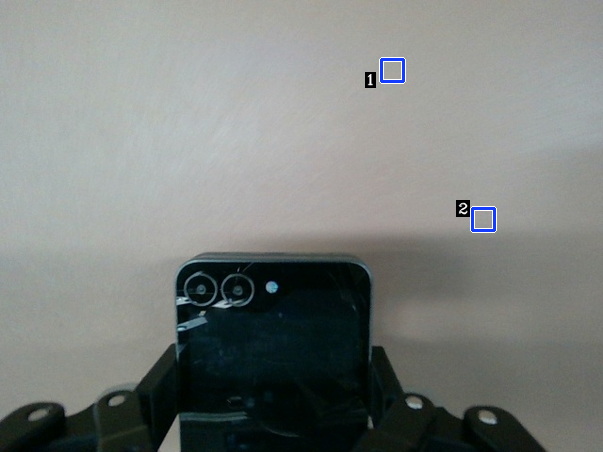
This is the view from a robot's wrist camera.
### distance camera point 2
0.168 metres

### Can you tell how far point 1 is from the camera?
0.163 metres

